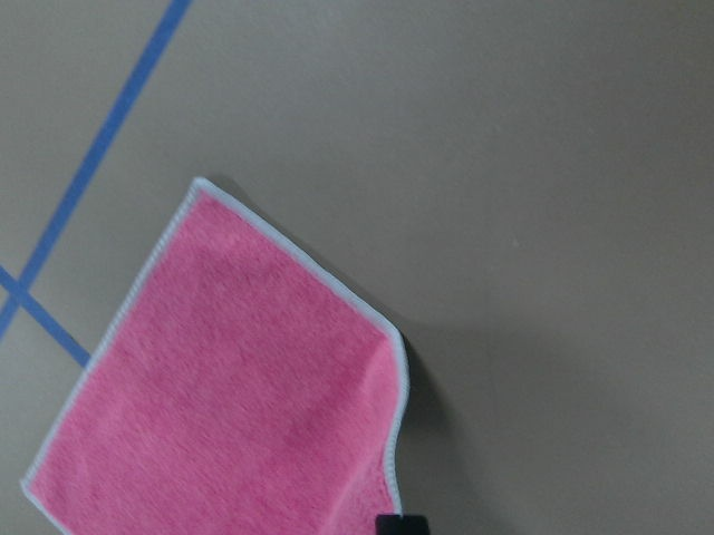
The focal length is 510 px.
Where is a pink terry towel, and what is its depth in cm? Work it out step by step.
Location: (237, 401)
Opposite edges: (104, 339), (399, 507)
Size in the image = sqrt((399 - 104)^2 + (507 - 339)^2) = 339 px
True size: about 19.1 cm
Distance = focal length * true size / size in the image = 510 * 19.1 / 339 = 28.7 cm
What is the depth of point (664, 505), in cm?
23.1
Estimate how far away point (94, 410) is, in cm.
30.7
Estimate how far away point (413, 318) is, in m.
0.251
